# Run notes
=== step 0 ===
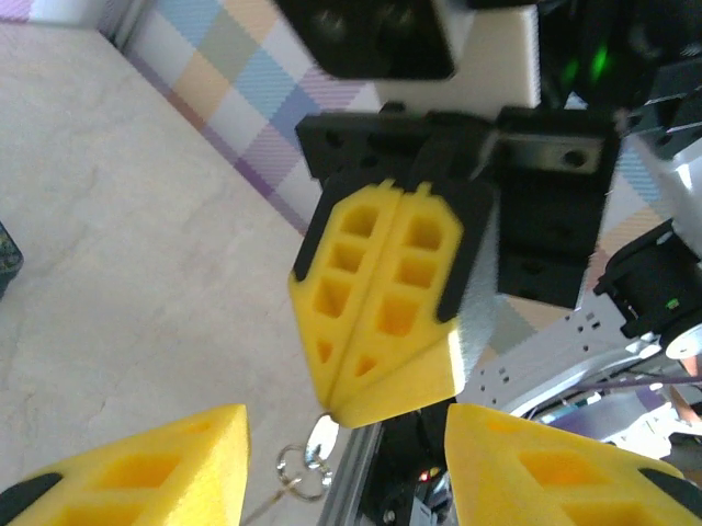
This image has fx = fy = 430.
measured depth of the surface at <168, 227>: 55 cm
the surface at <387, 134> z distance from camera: 13 cm
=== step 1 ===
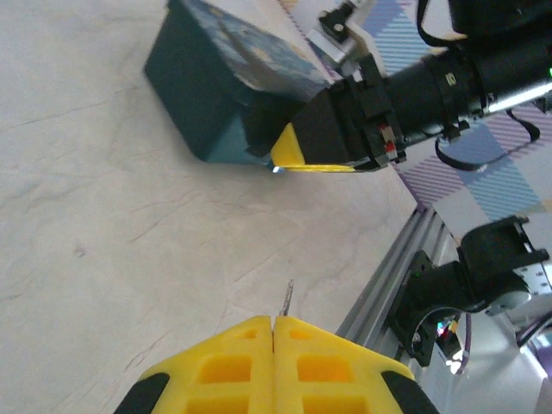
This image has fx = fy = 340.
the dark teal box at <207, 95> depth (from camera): 25 cm
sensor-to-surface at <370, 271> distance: 41 cm
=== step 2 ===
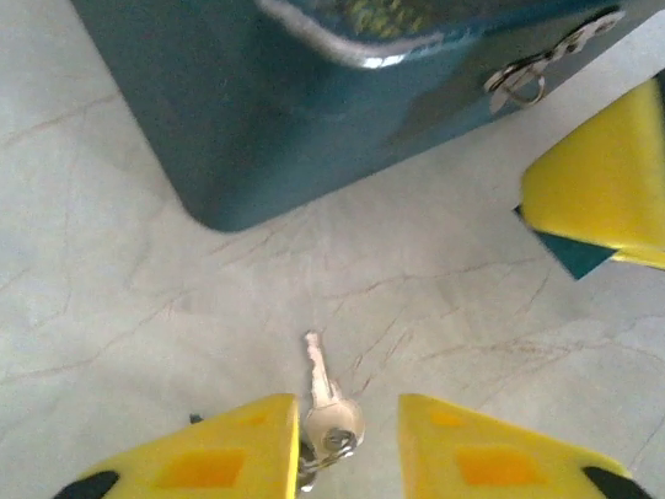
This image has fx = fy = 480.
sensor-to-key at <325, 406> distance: 12 cm
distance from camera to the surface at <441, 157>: 17 cm
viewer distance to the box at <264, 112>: 8 cm
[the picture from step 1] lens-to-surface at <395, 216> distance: 55 cm
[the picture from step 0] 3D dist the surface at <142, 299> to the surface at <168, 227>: 12 cm
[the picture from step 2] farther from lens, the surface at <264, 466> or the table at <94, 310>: The table at <94, 310>
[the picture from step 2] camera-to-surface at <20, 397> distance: 10 cm
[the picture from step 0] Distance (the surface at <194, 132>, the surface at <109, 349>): 45 cm
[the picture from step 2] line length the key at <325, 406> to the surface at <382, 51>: 9 cm
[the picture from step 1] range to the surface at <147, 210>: 24 cm
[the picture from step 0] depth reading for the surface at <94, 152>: 54 cm
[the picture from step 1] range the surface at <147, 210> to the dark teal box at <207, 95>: 10 cm
